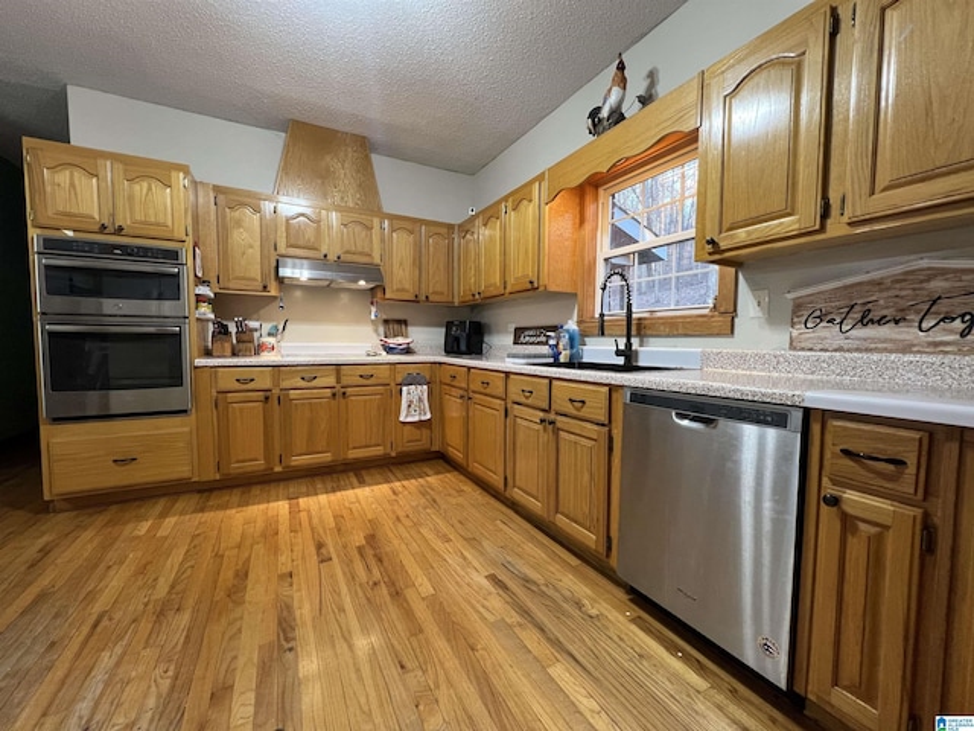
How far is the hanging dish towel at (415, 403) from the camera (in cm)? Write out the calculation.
Endpoints: (415, 384), (415, 422)
Physical size ≈ 31.8 cm
Size in the image = 422 − 384 = 38 px
Focal length ≈ 390 px
Depth = focal length × physical size ÷ size in the image = 390 × 31.8 ÷ 38 = 326.4 cm
